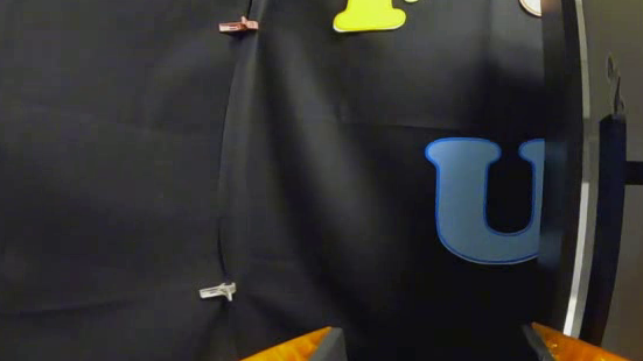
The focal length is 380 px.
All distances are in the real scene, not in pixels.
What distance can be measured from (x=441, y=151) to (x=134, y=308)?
0.760m

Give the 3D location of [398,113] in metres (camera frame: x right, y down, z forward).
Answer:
(0.171, -0.173, 0.818)

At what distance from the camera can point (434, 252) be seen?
0.807m

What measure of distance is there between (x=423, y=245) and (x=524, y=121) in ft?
1.286

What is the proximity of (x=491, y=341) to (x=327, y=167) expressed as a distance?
63.1 cm

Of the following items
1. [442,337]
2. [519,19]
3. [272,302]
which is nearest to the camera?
[519,19]

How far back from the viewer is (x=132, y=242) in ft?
2.182

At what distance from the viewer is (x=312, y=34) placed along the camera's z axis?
0.888 metres

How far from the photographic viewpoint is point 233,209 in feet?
2.939

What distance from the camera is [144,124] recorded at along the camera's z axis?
0.690 metres

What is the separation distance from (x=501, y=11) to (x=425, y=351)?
38.33 inches

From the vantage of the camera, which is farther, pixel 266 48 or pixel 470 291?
pixel 266 48

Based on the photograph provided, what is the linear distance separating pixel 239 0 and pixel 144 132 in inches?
18.84

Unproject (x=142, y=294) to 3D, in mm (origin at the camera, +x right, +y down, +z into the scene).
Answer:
(-380, 257, 671)

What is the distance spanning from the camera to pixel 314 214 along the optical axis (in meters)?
0.909

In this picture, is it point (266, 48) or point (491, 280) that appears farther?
point (266, 48)

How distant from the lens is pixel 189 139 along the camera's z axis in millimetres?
798

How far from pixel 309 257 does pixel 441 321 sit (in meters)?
0.368

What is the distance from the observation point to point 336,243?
895 millimetres

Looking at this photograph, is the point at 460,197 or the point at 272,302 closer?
the point at 460,197

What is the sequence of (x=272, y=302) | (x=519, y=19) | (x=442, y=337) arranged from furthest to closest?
(x=272, y=302) → (x=442, y=337) → (x=519, y=19)

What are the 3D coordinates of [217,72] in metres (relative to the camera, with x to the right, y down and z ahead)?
(-0.266, -0.284, 0.855)

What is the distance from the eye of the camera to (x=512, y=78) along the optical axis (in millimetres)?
709
